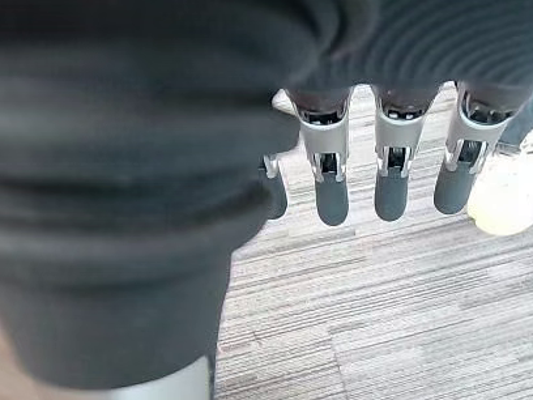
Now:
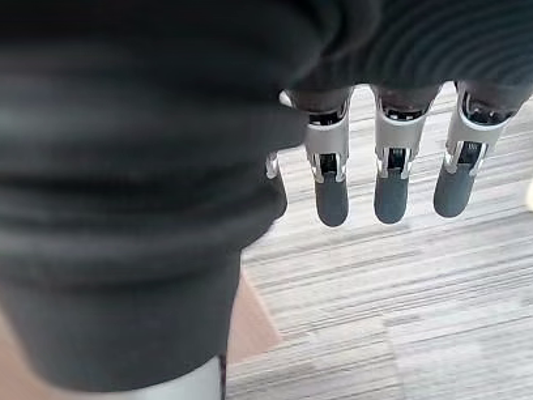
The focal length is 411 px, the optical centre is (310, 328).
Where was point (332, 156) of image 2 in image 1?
on the gripper
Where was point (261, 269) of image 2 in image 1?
hidden
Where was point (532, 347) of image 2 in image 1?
[469, 349]
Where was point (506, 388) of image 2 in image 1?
[445, 391]
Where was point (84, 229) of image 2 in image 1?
on the gripper
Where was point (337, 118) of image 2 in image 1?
on the gripper
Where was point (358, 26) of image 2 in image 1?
on the gripper
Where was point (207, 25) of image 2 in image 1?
on the gripper
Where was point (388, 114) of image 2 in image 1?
on the gripper
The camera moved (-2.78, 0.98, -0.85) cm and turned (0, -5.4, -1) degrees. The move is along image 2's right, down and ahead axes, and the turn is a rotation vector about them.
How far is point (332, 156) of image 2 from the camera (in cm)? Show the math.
Match in image 1: it moves with the camera, so can't triangulate
Estimated depth ≈ 15.2 cm
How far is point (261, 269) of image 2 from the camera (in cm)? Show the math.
Match in image 1: hidden, so can't triangulate
Estimated depth ≈ 71.2 cm
